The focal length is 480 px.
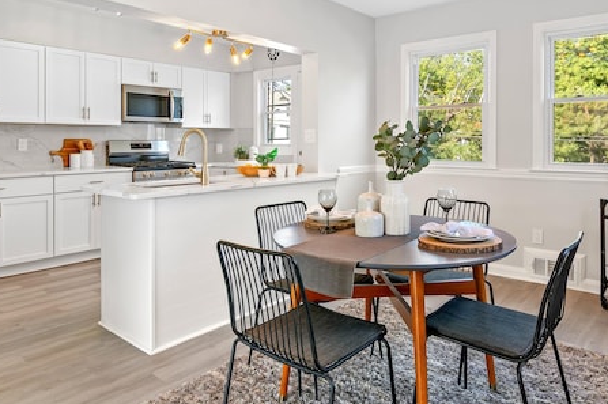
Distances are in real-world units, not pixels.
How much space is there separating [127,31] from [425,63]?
11.3ft

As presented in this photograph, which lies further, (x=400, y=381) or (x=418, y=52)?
(x=418, y=52)

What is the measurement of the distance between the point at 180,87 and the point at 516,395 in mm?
5260

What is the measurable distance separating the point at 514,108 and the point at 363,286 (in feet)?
9.63

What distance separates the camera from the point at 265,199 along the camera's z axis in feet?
12.2

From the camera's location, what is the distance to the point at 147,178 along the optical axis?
546 cm

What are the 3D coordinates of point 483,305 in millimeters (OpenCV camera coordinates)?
(846, 486, 2251)

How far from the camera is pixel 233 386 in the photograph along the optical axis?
8.02 ft

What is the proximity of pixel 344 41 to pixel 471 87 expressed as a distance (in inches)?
52.1

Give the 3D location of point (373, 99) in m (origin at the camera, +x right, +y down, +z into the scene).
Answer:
(0.75, -1.11, 5.18)

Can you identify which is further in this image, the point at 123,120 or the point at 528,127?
the point at 123,120

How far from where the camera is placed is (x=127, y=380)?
8.35 feet

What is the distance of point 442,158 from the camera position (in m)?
4.90

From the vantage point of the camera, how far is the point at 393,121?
5.15 meters

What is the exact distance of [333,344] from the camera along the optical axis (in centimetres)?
186

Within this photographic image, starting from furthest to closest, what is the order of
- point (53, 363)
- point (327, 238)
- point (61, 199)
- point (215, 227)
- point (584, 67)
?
point (61, 199) → point (584, 67) → point (215, 227) → point (53, 363) → point (327, 238)

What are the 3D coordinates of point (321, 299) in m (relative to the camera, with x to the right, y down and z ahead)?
(0.09, 0.50, 2.47)

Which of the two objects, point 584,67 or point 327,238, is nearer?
point 327,238

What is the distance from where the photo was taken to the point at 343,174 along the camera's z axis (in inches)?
188

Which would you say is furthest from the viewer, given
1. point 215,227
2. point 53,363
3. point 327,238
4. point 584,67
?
point 584,67

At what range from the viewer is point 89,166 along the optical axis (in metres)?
5.37

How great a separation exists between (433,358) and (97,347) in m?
2.02

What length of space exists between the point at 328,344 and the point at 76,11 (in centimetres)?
488
